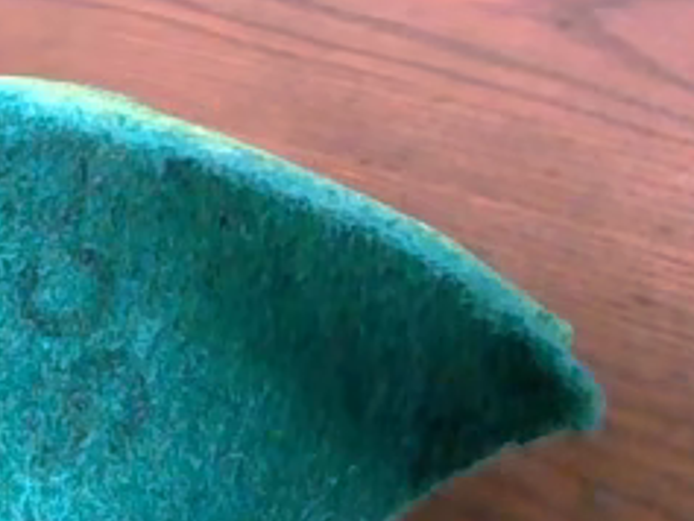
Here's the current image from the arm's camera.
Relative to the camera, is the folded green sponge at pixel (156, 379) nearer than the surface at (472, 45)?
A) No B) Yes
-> B
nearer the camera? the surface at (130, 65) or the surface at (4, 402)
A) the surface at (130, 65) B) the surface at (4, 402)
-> B
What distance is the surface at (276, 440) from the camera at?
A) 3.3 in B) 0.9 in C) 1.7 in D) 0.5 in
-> A
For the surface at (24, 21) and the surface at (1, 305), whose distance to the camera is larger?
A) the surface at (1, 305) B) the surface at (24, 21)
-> B
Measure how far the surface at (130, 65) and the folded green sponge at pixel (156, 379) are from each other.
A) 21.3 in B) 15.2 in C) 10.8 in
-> B
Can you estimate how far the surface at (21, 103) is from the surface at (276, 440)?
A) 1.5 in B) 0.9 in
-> A
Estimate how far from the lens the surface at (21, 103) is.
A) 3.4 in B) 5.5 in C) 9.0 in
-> A
